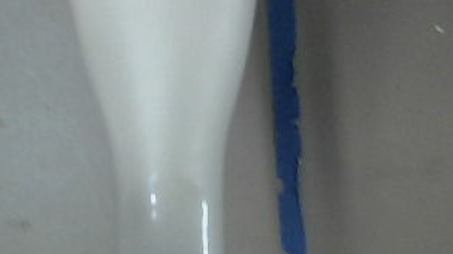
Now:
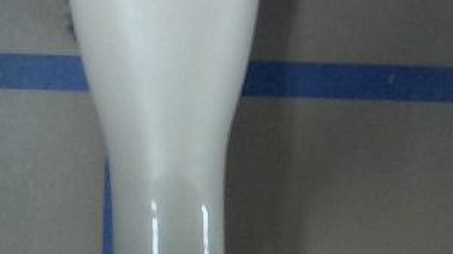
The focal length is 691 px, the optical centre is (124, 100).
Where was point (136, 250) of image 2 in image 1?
moved
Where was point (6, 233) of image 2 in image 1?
out of view
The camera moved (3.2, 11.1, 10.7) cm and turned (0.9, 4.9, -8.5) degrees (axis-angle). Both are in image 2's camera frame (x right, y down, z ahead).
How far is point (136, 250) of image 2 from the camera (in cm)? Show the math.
In image 1: it moved, so can't triangulate
Depth by eye ≈ 13.2 cm
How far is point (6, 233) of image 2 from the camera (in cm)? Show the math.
In image 1: out of view, so can't triangulate
Depth by eye ≈ 20.2 cm
